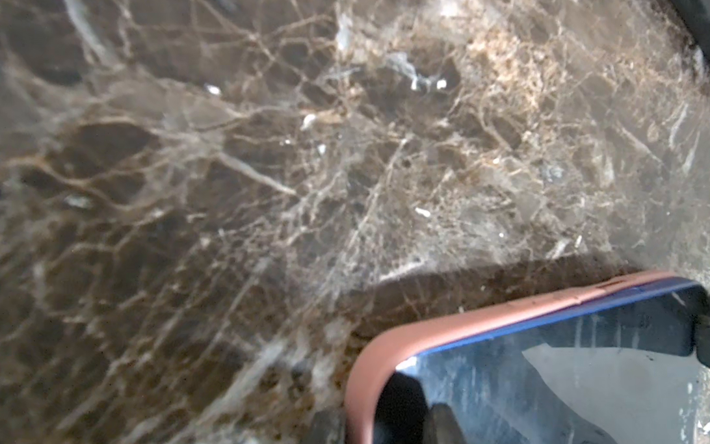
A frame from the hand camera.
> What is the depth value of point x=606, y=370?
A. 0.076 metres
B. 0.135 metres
B
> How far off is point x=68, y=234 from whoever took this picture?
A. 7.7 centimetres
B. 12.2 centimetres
A
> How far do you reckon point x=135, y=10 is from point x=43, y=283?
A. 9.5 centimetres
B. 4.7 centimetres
B
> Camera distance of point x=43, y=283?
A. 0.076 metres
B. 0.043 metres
A
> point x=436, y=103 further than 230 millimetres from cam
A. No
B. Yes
A
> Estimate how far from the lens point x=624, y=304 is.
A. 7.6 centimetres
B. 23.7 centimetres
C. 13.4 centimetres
C
